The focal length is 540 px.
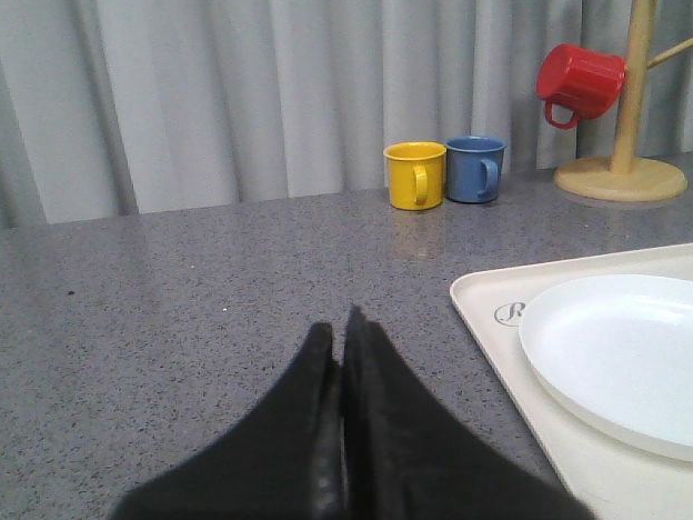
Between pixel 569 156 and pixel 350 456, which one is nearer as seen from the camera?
pixel 350 456

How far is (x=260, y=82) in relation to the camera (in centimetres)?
68.9

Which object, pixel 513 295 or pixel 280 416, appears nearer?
pixel 280 416

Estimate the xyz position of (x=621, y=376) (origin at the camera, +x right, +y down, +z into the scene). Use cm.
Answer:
(18.2, 7.7, 36.6)

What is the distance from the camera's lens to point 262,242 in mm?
618

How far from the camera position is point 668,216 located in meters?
0.61

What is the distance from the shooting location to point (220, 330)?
1.497 ft

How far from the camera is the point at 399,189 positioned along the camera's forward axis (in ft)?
2.19

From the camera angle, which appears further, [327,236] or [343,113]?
[343,113]

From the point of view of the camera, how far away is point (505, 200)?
684 mm

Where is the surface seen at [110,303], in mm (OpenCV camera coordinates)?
(-219, 40, 512)

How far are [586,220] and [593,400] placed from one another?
31.4 cm

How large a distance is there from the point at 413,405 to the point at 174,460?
28.8 cm

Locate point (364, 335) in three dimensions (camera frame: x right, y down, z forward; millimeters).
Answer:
(4, 15, 111)

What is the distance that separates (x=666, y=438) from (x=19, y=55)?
2.360 ft

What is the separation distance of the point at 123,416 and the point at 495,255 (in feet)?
1.19

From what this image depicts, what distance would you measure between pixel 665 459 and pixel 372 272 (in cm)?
28.9

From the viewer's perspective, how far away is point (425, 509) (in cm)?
5.8

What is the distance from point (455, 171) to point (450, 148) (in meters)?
0.03

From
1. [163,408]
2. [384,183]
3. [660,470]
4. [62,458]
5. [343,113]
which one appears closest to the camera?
[660,470]

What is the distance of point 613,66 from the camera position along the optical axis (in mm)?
605

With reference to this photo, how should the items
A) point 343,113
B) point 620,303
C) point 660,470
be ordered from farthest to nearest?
point 343,113, point 620,303, point 660,470

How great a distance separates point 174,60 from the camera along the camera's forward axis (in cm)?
65.0
